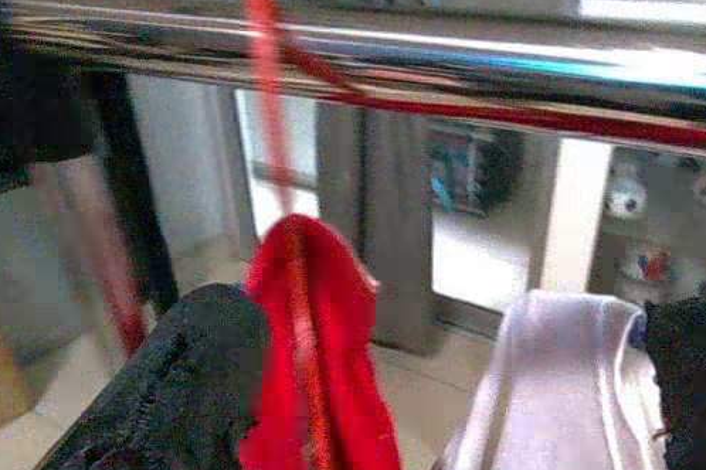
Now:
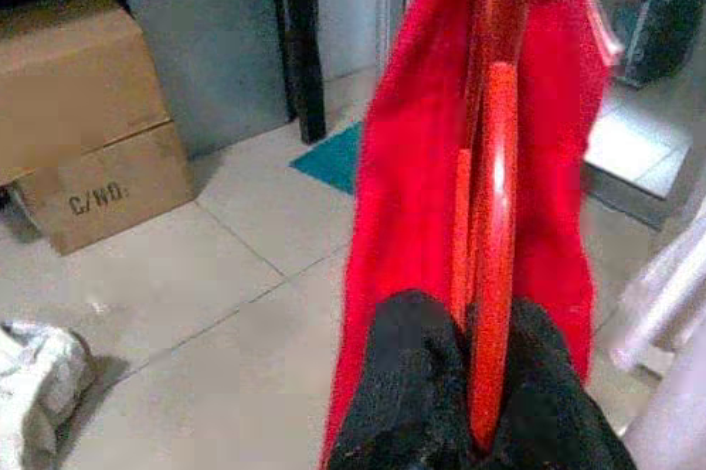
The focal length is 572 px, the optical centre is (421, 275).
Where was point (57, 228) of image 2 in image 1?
out of view
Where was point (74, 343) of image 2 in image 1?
out of view
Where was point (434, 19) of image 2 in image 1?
moved
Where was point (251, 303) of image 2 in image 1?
out of view
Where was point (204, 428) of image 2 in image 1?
out of view
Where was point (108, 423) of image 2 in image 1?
out of view
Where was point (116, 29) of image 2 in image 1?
out of view
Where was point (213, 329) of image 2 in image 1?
out of view
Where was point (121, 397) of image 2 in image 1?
out of view
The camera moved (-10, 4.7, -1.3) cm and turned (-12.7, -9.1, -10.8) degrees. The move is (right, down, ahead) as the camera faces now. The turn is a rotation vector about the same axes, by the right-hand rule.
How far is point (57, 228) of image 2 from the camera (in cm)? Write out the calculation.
Same point in image 1: out of view, so can't triangulate
Depth ≈ 118.1 cm
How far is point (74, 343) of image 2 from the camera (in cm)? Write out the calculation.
Same point in image 1: out of view, so can't triangulate
Depth ≈ 90.2 cm
